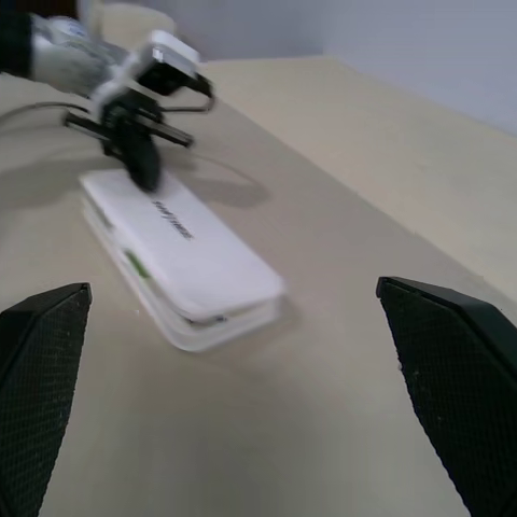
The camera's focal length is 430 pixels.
40 millimetres: is the pencil case located at (197, 265) wider than that?
a: No
b: Yes
Answer: b: Yes
